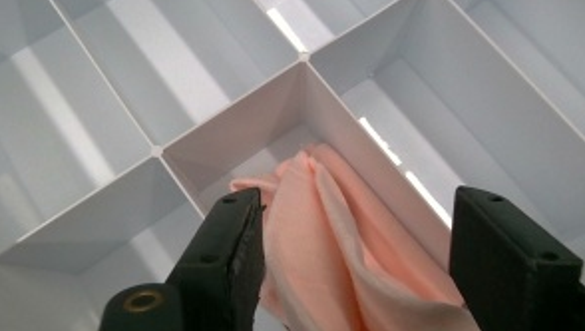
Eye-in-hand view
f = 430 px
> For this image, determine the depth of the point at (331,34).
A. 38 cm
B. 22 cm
B
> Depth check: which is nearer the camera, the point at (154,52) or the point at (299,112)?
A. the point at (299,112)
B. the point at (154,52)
A
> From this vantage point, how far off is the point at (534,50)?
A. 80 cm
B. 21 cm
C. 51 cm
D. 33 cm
B
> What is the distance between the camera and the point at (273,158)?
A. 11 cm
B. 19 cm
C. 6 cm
B
